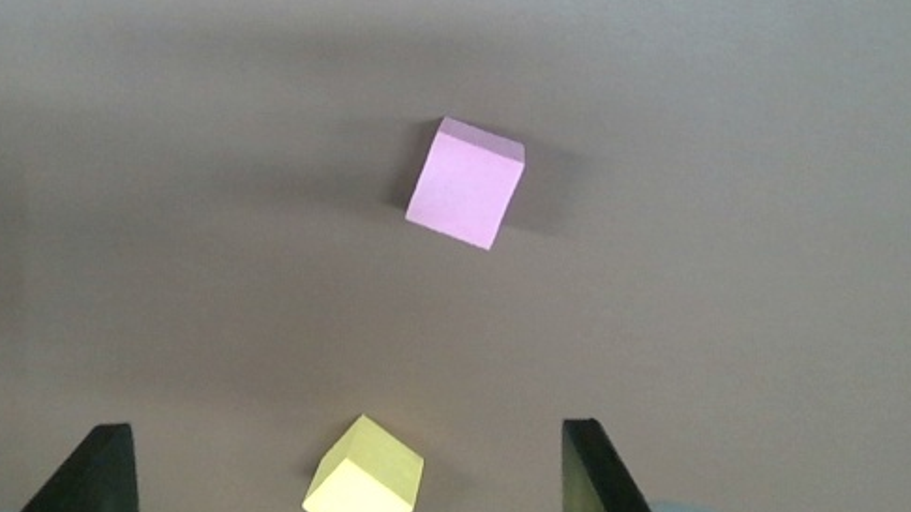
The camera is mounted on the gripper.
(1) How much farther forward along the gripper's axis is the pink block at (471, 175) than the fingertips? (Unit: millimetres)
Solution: Only counting the approach direction, the pink block at (471, 175) is forward of the fingertip plane by 298 millimetres.
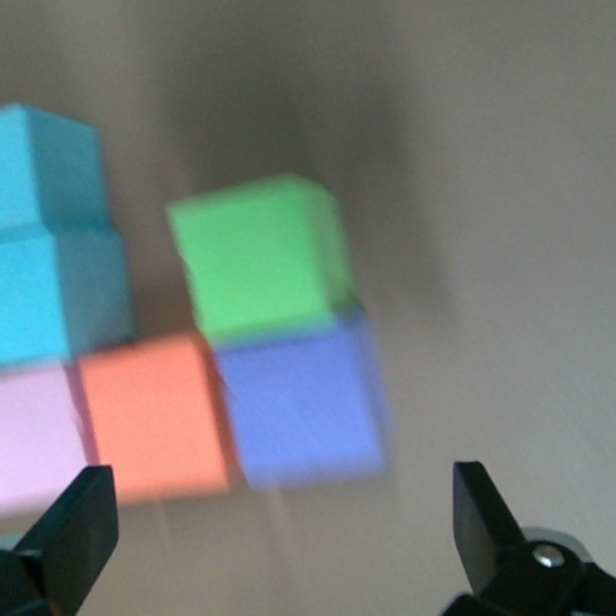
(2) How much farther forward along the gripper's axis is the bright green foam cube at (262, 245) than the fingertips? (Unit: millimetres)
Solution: Only counting the approach direction, the bright green foam cube at (262, 245) is forward of the fingertip plane by 83 millimetres.
